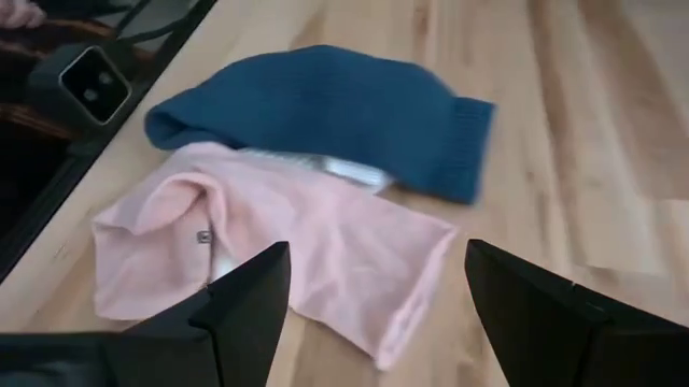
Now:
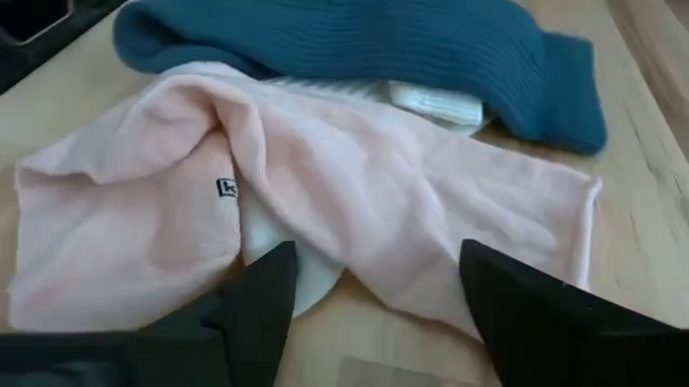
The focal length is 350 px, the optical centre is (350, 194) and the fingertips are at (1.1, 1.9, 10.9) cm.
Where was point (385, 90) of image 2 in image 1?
[320, 159]
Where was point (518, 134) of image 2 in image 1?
[415, 190]
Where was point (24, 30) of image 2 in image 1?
[104, 113]
